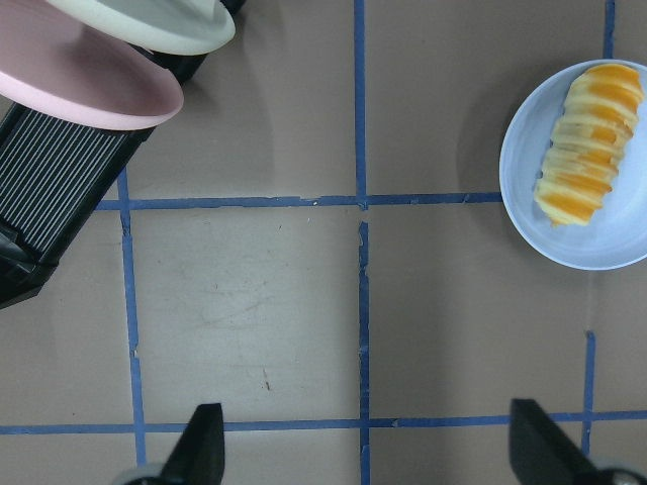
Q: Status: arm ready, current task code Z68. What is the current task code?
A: The current task code is Z68.
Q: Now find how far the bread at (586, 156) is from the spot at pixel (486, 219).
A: 10.6 centimetres
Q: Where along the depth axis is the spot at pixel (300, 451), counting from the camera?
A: 50.9 centimetres
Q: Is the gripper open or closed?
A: The gripper is open.
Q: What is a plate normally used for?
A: It is normally used for holding or serving food.
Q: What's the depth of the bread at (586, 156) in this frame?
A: 42.6 centimetres
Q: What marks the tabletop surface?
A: Blue grid lines
